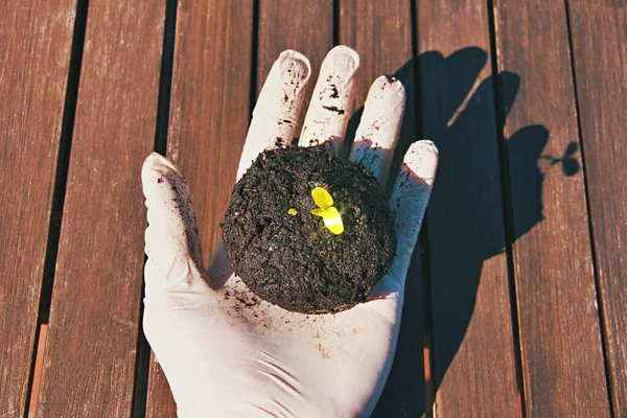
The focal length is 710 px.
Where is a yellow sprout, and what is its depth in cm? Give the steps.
Position in the image: (327, 210)
Edge pixels: (315, 188), (340, 233)
Size in pixels = sqrt((340 - 315)^2 + (233 - 188)^2) = 51 px
Actual size ≈ 2.1 cm
Distance from the camera = focal length * actual size / size in pixels = 710 * 2.1 / 51 = 29.2 cm
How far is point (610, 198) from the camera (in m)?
0.41
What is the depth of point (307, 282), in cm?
30.5
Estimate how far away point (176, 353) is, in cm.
33.6
